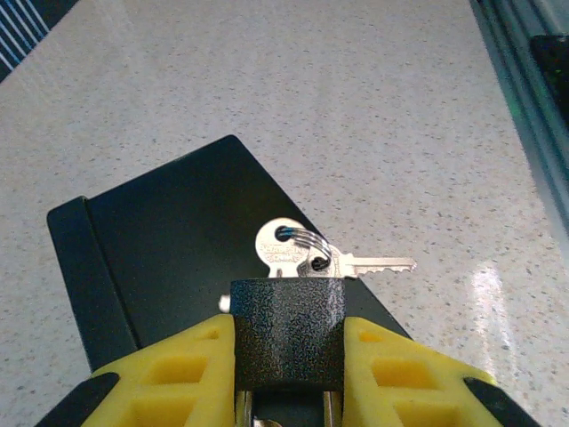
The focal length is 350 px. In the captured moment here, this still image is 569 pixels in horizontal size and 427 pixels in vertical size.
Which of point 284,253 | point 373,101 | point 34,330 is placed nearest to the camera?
point 284,253

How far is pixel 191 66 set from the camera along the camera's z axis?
502 mm

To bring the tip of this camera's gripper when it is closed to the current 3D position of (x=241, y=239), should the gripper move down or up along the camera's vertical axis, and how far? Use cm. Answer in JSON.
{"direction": "up", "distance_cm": 2.4}

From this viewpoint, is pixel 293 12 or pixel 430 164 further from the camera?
pixel 293 12

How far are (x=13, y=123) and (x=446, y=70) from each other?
58.0 cm

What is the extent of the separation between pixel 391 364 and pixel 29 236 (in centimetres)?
39.8

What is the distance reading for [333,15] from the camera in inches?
21.91

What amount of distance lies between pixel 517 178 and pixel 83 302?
1.277 ft

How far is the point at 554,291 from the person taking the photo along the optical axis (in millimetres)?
281

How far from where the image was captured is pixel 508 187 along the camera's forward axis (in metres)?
0.343

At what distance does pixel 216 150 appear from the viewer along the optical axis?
0.512 feet

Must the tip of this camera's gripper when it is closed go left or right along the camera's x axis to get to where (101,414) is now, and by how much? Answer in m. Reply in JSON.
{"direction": "left", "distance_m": 0.029}

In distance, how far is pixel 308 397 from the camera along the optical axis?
0.083 meters

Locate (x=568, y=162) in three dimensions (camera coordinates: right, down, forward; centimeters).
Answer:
(29.6, -5.3, 35.6)

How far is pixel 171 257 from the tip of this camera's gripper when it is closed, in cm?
5.7

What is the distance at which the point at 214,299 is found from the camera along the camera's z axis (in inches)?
4.53

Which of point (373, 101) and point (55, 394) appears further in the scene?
point (373, 101)

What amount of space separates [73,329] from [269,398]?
279 mm

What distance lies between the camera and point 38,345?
286 mm

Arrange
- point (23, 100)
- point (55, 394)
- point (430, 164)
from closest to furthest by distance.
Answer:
point (55, 394), point (430, 164), point (23, 100)

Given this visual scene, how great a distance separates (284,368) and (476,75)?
0.492 metres

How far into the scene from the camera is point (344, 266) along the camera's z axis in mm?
113

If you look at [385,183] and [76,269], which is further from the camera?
[385,183]

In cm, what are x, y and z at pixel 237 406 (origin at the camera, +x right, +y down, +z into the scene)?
(-1.1, 4.6, 8.2)

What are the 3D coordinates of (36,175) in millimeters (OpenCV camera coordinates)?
(-289, -43, 398)

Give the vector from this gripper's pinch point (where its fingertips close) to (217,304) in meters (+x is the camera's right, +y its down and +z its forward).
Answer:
(-0.023, -0.004, 0.021)

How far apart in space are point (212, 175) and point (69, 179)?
325 mm
